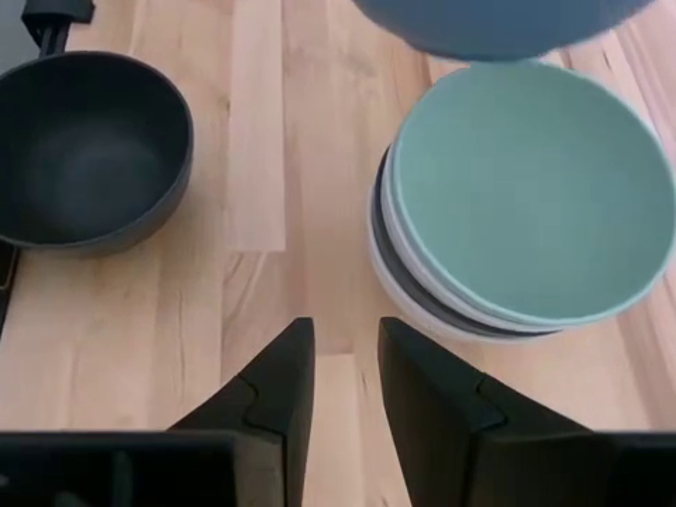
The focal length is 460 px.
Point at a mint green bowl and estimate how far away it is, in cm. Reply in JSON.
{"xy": [531, 190], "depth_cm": 27.5}
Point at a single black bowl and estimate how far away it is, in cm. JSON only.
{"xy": [71, 147], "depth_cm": 33.6}
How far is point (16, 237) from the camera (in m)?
0.276
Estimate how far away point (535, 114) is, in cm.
27.0
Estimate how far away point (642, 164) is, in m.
0.246
